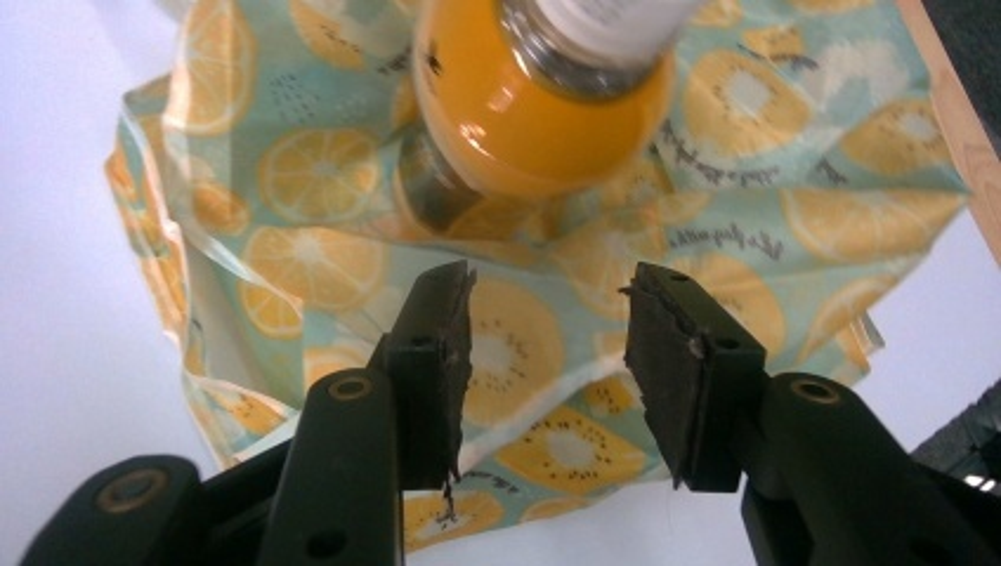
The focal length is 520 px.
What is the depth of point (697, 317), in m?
0.082
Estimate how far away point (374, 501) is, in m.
0.052
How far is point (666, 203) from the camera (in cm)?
18.1
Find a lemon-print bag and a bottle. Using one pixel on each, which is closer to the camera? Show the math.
Lemon-print bag: pixel (789, 192), depth ≈ 17.4 cm
Bottle: pixel (544, 74), depth ≈ 9.7 cm
Compare the depths: 9.7 < 17.4
Answer: bottle
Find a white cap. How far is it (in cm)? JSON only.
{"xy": [624, 29], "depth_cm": 8.6}
